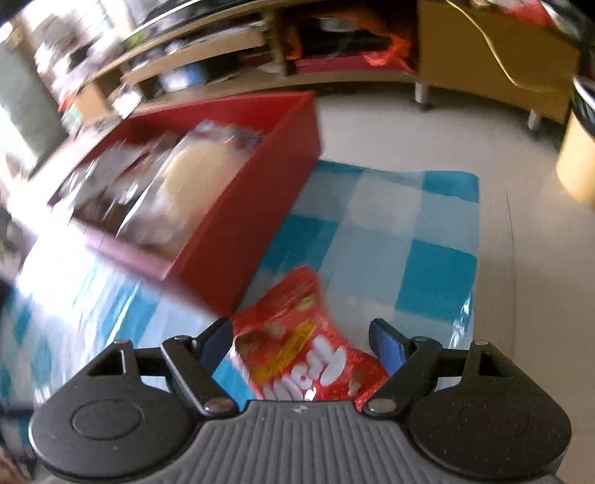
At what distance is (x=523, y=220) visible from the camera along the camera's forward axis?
1.493ft

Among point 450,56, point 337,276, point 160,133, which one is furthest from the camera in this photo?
point 450,56

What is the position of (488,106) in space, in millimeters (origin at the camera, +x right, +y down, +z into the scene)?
(638, -516, 675)

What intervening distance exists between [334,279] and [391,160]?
530 mm

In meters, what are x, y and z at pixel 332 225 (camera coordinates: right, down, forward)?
(0.024, -0.025, 0.210)

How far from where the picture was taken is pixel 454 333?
149 millimetres

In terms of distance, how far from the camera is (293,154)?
8.13 inches

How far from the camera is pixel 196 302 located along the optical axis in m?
0.15

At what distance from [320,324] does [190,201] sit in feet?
0.36

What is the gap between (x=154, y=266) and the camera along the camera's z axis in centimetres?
12.7

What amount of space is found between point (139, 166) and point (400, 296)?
25.3 cm

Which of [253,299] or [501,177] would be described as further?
[501,177]

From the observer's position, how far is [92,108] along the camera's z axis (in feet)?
3.64

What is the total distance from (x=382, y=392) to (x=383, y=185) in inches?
7.73

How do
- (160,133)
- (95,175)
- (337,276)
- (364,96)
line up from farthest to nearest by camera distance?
1. (364,96)
2. (160,133)
3. (95,175)
4. (337,276)

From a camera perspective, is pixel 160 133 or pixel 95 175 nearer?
pixel 95 175

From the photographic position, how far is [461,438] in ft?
0.13

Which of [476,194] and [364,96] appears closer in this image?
[476,194]

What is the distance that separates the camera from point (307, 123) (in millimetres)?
211

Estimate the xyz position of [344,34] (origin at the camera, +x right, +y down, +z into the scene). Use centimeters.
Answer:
(12.6, -63.4, 59.2)

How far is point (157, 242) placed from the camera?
17.1 cm

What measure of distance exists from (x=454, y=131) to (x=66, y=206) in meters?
0.85

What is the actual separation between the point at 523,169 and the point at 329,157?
1.728 ft
